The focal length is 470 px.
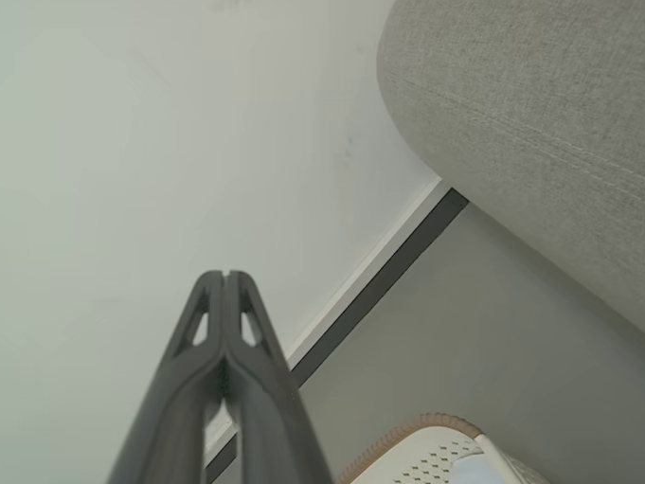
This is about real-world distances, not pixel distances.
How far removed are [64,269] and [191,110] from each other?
0.915ft

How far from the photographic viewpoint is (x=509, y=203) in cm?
31.5

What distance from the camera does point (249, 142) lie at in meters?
0.578

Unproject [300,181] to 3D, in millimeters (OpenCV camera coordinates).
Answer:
(-31, -82, 628)

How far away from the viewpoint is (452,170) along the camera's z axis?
1.253 feet

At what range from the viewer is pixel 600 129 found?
0.226m

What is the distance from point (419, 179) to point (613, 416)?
14.08 inches

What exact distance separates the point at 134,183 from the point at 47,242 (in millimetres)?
143

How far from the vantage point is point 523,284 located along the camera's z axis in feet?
2.000

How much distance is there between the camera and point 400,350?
0.702 m

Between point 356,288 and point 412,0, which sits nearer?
point 412,0

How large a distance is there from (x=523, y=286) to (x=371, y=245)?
0.207 m

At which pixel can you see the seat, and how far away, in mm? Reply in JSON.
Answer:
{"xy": [619, 96], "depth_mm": 217}

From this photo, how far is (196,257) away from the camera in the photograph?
63.2 centimetres

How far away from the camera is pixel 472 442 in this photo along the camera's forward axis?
456 millimetres

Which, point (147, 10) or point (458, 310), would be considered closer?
point (147, 10)

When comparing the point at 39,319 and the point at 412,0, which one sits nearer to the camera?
the point at 412,0

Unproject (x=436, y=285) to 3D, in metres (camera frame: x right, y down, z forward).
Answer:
(0.160, 0.063, 0.707)
